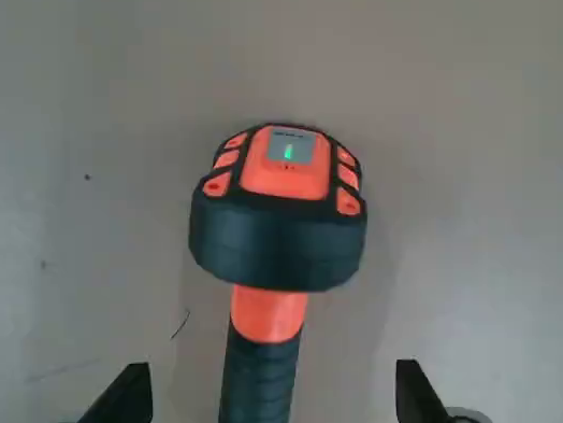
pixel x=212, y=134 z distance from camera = 22.9 cm
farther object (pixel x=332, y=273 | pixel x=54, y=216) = Pixel x=54, y=216
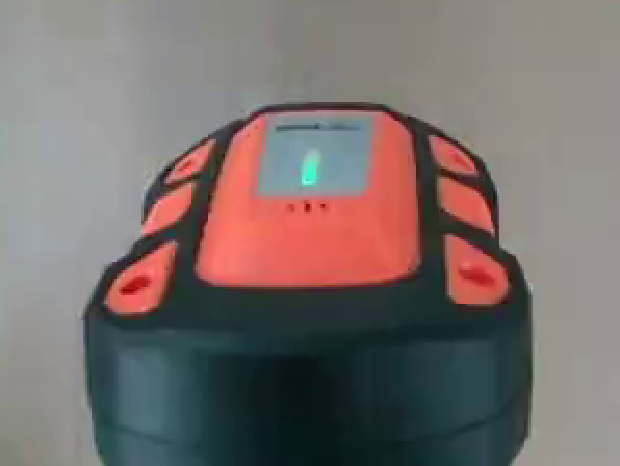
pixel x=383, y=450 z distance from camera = 10.8 cm
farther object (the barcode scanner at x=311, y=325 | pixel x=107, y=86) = Pixel x=107, y=86
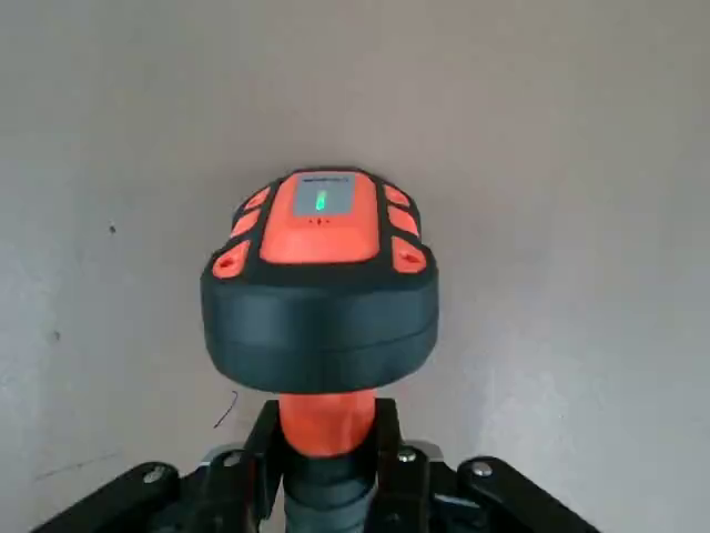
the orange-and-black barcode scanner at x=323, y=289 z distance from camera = 10.8 cm
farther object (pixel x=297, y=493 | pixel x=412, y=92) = Pixel x=412, y=92
